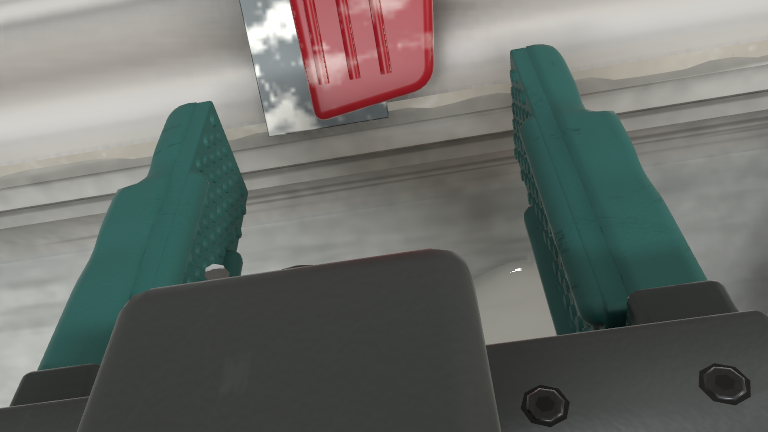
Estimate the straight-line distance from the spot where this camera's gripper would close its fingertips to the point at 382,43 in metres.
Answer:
0.038

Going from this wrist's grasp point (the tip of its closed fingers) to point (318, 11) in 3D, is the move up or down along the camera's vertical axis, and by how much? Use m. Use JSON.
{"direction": "up", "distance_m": 0.035}

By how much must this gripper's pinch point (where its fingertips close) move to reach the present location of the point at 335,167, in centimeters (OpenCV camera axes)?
(-1.3, 0.5, 6.5)

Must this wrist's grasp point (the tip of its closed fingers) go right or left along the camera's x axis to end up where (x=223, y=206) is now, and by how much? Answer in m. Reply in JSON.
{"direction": "left", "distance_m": 0.032}

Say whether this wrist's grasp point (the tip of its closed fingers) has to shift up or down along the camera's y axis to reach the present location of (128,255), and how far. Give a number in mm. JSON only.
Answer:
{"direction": "down", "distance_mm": 28}

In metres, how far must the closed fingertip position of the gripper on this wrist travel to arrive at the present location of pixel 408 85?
0.037

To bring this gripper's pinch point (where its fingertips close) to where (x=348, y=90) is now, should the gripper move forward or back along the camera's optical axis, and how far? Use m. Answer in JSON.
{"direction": "forward", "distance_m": 0.033}

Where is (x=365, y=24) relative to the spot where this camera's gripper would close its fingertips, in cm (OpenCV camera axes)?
(-0.2, -3.2, 2.7)

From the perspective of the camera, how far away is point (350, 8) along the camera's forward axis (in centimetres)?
18.3

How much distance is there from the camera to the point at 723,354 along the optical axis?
0.225 feet

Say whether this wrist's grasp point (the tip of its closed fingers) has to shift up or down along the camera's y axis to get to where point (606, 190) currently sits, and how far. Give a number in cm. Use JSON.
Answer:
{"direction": "down", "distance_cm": 1.7}

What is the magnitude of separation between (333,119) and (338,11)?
34 millimetres

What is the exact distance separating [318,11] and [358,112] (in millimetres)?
33

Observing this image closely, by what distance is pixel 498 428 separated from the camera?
0.045 metres

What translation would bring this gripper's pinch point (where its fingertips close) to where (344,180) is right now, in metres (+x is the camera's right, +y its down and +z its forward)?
(-0.011, 0.009, 0.080)

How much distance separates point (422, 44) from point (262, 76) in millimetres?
50

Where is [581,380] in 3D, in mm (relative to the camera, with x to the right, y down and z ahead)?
(21, 17, 69)

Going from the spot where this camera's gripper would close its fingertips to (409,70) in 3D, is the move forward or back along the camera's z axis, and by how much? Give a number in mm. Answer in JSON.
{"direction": "forward", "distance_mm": 30}

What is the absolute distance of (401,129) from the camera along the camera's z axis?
0.683ft

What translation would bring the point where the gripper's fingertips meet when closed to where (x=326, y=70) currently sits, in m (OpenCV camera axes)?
(-0.013, -0.020, 0.031)
